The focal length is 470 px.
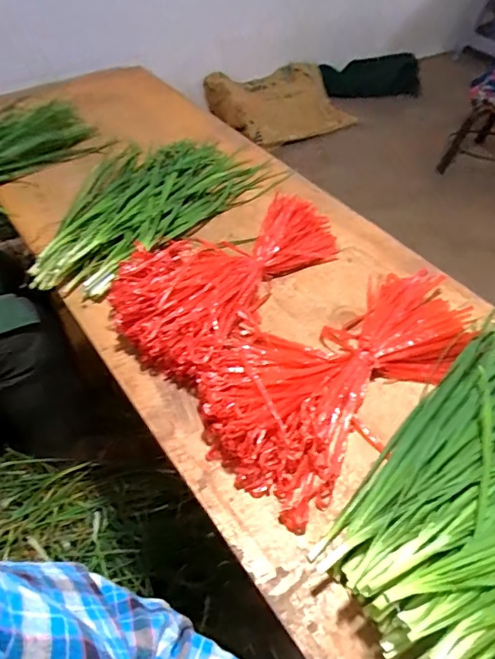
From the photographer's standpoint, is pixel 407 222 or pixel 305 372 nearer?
pixel 305 372

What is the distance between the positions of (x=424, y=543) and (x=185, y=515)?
27.43 inches

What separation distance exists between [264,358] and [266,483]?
13.1 cm

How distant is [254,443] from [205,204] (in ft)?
1.43

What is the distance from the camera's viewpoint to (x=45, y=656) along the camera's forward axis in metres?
0.21

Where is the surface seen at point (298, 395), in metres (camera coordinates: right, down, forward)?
(0.053, 0.069, 0.485)

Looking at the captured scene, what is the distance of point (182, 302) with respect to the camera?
544 millimetres

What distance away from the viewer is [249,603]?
2.941ft

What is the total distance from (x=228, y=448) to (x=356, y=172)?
1593 millimetres

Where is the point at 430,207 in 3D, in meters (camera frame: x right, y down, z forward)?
(0.667, -0.447, 1.711)

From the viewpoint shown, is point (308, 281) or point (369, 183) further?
point (369, 183)

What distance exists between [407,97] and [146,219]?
6.815 feet

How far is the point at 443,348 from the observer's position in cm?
54.2

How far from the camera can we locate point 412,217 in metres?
1.67

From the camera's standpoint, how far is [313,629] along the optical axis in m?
0.39

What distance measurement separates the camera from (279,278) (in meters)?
0.65

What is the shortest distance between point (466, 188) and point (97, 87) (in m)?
1.43

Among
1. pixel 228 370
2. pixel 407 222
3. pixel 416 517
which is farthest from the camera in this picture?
pixel 407 222

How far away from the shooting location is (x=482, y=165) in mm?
1843

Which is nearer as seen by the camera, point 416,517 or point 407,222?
point 416,517

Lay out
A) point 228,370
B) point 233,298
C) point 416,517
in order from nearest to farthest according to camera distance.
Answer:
point 416,517 < point 228,370 < point 233,298

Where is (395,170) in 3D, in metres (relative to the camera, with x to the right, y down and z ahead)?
(0.582, -0.626, 1.840)

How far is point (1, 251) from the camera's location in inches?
40.74
